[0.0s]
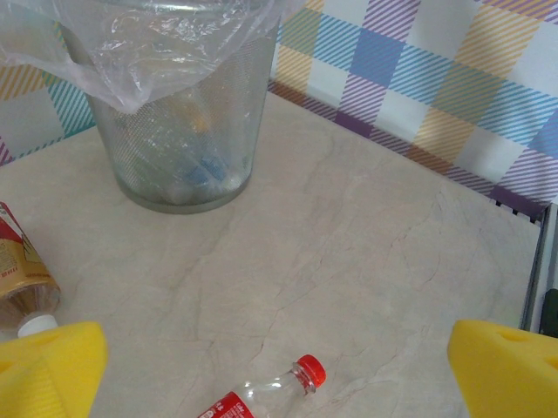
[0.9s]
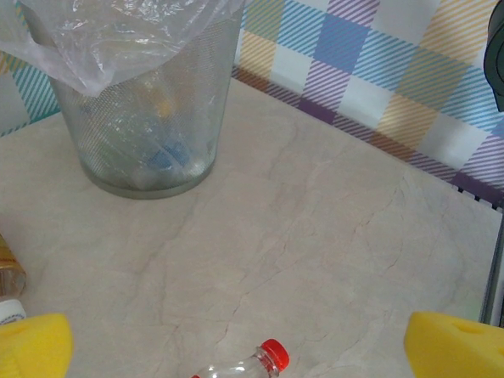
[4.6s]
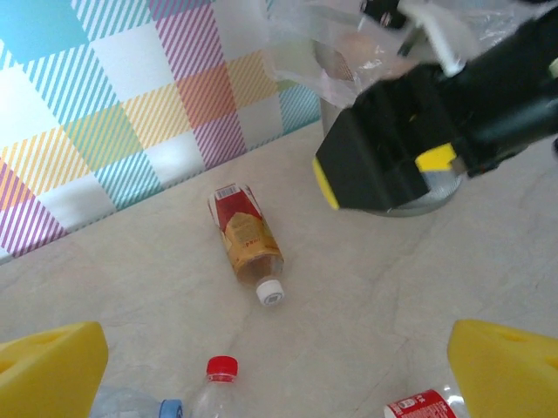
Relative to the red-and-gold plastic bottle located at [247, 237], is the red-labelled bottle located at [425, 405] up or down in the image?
Down
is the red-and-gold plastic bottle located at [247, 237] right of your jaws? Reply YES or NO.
NO
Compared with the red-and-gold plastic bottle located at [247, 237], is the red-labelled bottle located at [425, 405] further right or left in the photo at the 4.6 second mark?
Right
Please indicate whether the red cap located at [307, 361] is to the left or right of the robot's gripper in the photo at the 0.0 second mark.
Right
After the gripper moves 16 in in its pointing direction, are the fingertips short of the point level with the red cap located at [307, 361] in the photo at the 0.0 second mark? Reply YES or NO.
NO
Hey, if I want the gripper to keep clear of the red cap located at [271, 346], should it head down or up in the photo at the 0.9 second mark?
Up
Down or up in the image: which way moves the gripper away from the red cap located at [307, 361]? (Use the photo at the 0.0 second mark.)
Up
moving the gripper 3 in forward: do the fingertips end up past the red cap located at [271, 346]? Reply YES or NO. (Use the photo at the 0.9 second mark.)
NO
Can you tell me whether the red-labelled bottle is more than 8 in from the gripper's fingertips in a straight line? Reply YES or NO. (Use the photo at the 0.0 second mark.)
YES
